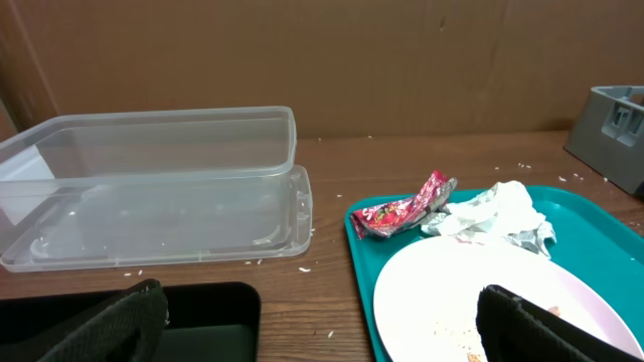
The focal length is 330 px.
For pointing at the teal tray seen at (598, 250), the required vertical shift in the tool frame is down.
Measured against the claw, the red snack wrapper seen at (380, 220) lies right.
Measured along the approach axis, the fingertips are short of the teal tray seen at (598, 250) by 20.8 cm.
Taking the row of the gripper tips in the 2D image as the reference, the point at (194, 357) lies below it.
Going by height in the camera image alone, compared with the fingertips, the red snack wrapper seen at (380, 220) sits higher.
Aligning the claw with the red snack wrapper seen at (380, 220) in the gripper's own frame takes 6.5 cm to the right and 12.7 cm down.
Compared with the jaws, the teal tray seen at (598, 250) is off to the right.
